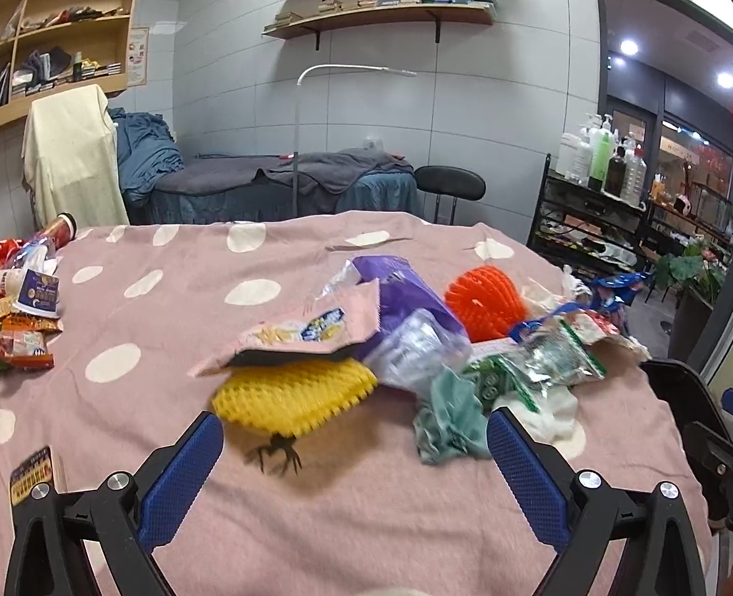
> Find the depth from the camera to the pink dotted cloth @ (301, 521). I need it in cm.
around 13.9 cm
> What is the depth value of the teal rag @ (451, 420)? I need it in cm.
around 17.8 cm
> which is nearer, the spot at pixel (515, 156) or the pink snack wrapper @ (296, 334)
the pink snack wrapper @ (296, 334)
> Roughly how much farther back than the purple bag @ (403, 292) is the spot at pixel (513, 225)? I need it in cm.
around 110.4 cm
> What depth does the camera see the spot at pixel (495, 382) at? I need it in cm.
around 23.1 cm
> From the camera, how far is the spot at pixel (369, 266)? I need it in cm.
around 28.4 cm
